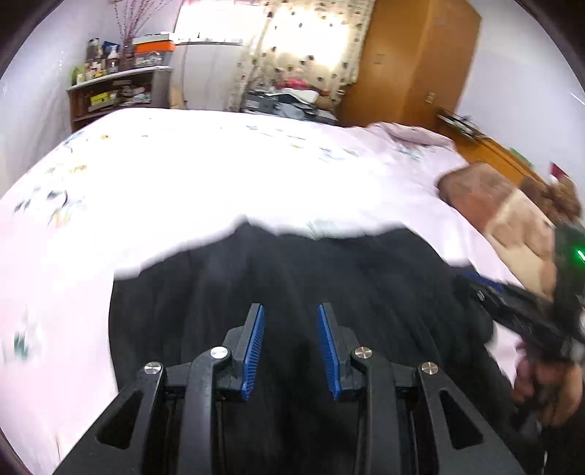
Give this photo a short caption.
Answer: Dark fabric on a white surface
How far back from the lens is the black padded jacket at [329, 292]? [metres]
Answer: Around 0.199 meters
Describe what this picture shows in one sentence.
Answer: A rumpled black piece of fabric or clothing lies on a broad white surface, with part of a dark gripper at the right and a bright window, a cluttered shelf and other items in the blurry background.
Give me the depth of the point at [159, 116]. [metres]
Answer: Around 0.629 meters
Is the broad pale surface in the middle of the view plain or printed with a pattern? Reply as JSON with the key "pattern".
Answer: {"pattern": "plain"}
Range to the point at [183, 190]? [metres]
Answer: Around 0.333 meters
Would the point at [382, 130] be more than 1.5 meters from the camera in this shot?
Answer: No
